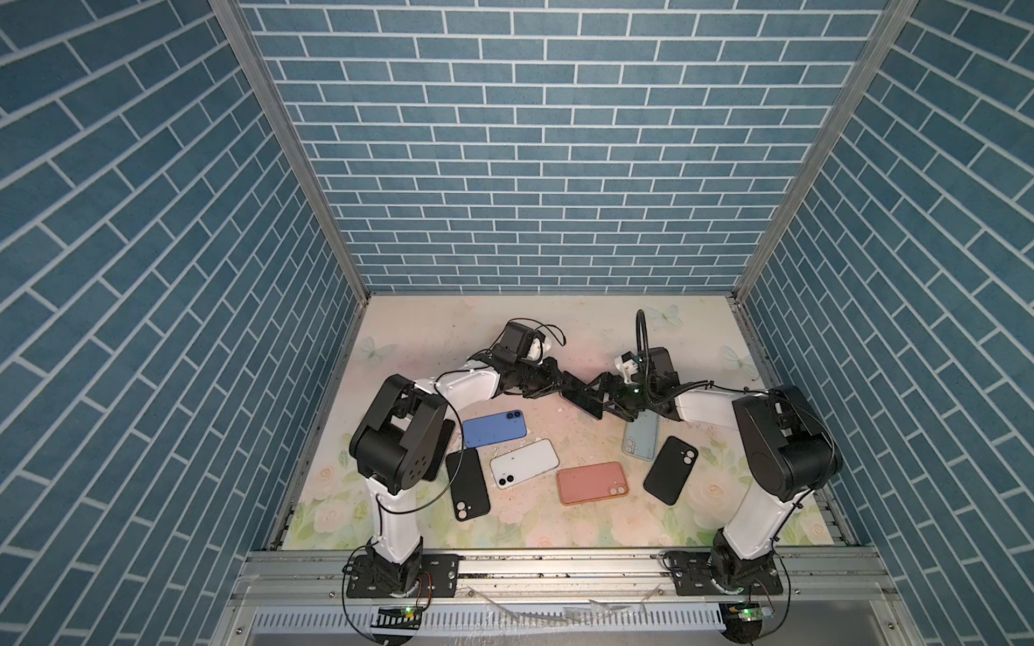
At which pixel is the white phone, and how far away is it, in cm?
(533, 458), 90.2 cm
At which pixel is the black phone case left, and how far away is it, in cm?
(468, 486), 85.9 cm
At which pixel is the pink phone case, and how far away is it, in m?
(587, 483), 0.871 m
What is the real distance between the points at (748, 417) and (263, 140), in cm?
103.6
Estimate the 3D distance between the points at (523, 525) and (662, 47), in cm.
98.3
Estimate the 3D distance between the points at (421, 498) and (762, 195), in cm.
110.2
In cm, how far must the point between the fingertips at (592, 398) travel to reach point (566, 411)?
7.2
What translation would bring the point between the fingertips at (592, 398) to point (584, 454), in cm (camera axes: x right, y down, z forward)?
-2.6, 11.9, -5.3
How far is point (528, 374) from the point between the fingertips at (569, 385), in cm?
14.5
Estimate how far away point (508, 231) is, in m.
1.096
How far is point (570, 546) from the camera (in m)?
0.788
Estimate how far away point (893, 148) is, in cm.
74.0
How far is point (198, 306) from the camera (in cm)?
65.6
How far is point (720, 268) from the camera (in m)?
1.202
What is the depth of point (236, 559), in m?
0.740
